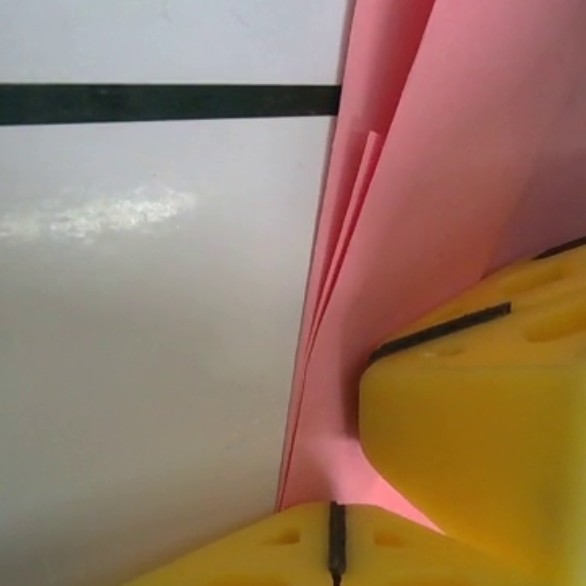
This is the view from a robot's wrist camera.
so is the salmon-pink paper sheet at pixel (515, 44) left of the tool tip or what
nope

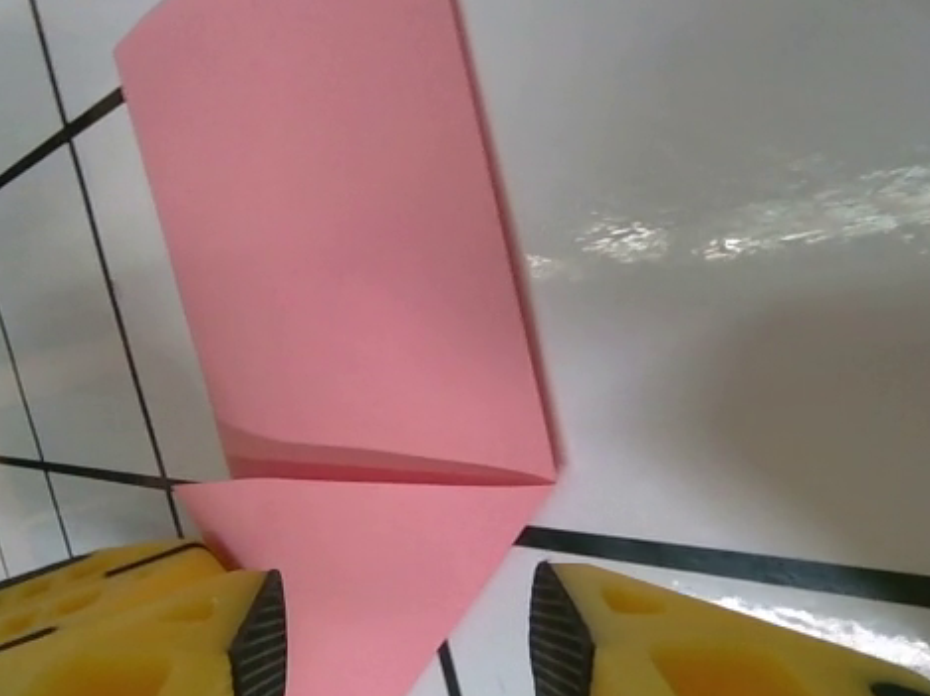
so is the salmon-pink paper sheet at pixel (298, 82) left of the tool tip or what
yep

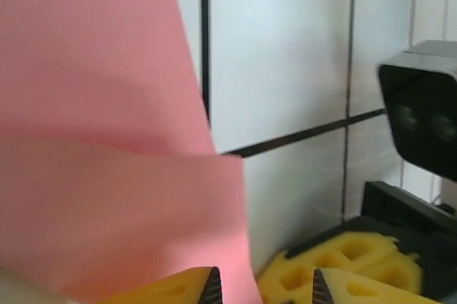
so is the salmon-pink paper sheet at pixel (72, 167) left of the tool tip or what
yep

